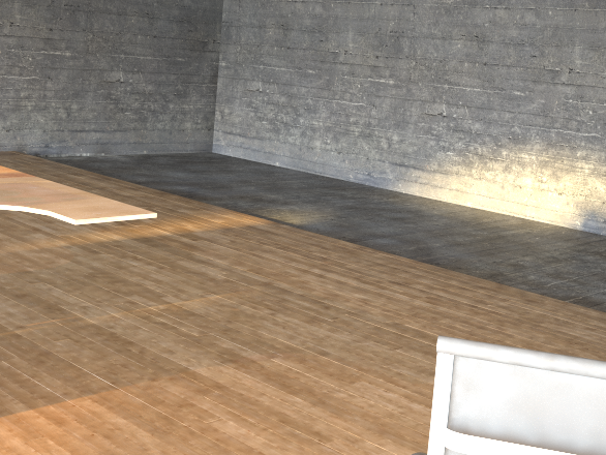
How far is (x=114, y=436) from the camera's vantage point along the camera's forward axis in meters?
3.41

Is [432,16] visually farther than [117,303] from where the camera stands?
Yes

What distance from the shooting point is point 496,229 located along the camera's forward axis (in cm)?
865

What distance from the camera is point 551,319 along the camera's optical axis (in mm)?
5423

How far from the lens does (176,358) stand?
4261mm

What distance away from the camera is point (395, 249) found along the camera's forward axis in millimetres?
7363

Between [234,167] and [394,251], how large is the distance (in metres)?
4.57

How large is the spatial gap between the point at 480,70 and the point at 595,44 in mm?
1325

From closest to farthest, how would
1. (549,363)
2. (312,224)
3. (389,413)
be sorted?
(549,363)
(389,413)
(312,224)

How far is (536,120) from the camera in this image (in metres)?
9.18

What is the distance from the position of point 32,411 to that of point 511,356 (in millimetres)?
2579

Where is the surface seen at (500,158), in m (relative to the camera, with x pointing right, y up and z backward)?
(2.07, 0.72, -9.52)

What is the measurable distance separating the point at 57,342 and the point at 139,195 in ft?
13.6

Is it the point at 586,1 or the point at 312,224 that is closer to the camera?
the point at 312,224

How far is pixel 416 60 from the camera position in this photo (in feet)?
33.4

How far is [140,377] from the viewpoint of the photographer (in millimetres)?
3989

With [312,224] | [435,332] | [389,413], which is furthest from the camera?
[312,224]

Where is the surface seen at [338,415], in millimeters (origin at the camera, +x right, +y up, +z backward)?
(144, -746, -3766)

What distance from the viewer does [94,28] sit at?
11.1 m

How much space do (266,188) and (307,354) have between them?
5.58 meters

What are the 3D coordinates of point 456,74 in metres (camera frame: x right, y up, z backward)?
(1.67, 1.66, -9.81)

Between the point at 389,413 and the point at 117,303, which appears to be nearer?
the point at 389,413

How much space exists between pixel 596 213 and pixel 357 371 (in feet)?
17.4
